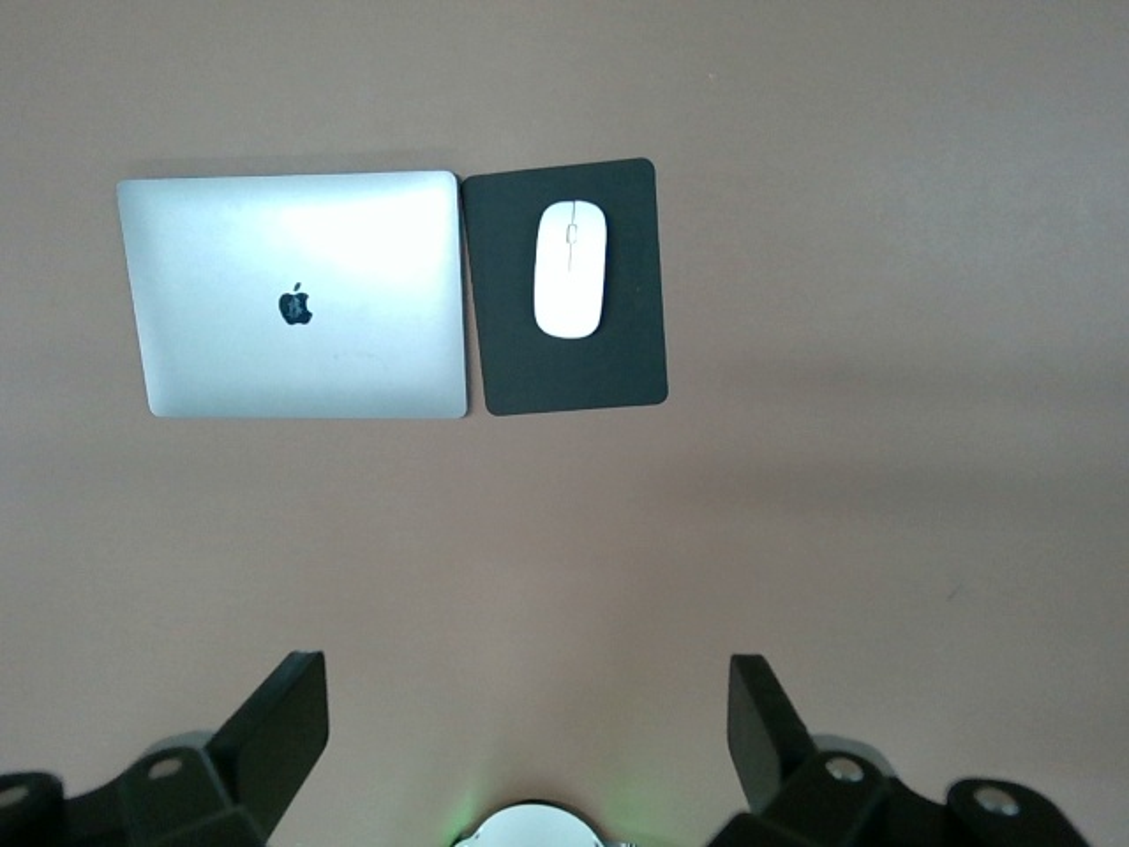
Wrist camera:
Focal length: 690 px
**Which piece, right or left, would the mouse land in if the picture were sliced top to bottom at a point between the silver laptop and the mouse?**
right

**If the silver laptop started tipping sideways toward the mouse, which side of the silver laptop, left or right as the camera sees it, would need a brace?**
right

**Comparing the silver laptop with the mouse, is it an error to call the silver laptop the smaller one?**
yes

